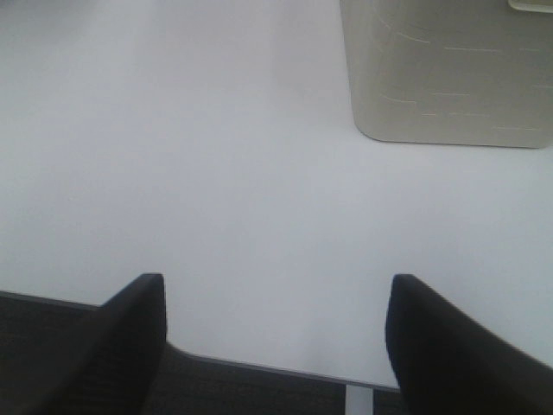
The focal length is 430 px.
1. How distant is the point at [51, 347] from the white table at [259, 156], in inches? Round it.
14
2. Depth estimate for the point at [327, 118], please. Measure in inches. Round it.
18
3. From where this photo was taken, how far away is the point at [155, 238], in inches? Round it.
14
4. What's the z-distance of the white table at [259, 156] from the camera, in inches? Round it.
17
5. Please compute the straight-line distance between the point at [327, 118] and the point at [41, 283]. Measure in inches. Round it.
12
6. i need the depth for the point at [51, 347]
Measure in inches. Round it.
3
